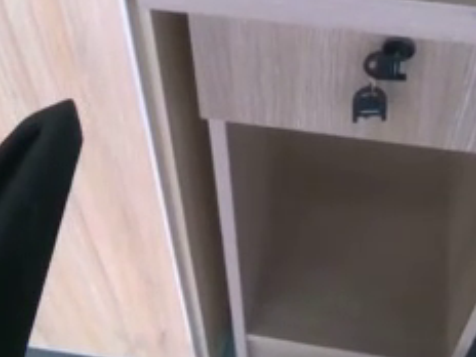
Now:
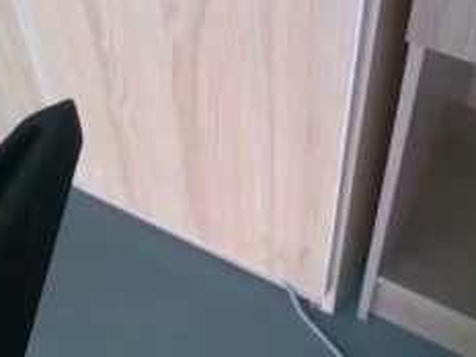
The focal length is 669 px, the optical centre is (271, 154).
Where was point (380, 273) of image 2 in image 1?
[249, 332]
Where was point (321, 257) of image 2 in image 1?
[182, 336]
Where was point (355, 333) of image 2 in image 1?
out of view
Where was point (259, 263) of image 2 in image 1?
[120, 355]
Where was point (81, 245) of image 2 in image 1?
out of view
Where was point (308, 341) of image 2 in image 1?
out of view
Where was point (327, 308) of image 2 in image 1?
out of view
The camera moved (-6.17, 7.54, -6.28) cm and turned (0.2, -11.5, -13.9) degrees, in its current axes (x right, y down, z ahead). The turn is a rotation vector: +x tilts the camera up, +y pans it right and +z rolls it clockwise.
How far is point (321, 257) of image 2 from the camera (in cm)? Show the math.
Same point in image 1: (182, 336)
Lens distortion: small
With the camera's turn undone = (182, 336) rotated by (-0.2, 11.5, 13.9) degrees = (275, 326)
Disparity in y = 326 − 257 = 69 px
Pixels from centre = 326 − 154 = 172 px
Depth = (focal length × move down − pixels from centre × move ahead) ÷ disparity = (669 × 7.54 − 172 × (-6.28)) ÷ 69 = (5044.26 − (-1080.16)) ÷ 69 = 6124.42 ÷ 69 = 88.8 cm
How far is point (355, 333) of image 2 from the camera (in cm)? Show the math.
Same point in image 1: out of view, so can't triangulate
Estimated depth ≈ 100.9 cm
